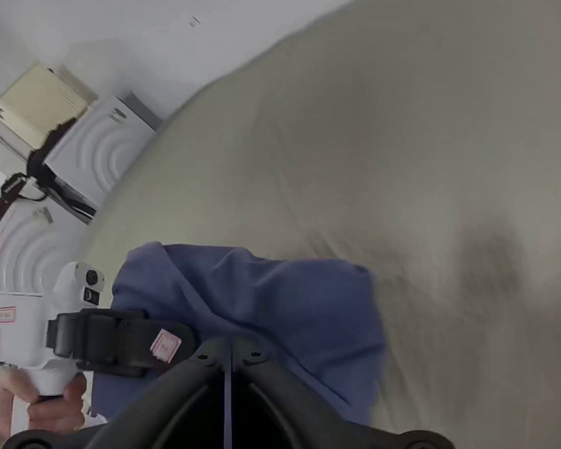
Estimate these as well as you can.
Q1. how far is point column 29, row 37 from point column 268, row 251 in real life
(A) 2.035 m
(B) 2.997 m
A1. (A)

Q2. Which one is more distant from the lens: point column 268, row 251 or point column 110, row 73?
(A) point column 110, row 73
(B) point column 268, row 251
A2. (A)

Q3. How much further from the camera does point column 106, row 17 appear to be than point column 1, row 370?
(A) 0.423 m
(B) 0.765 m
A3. (B)

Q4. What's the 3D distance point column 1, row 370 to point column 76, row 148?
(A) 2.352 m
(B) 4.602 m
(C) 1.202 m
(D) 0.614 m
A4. (C)

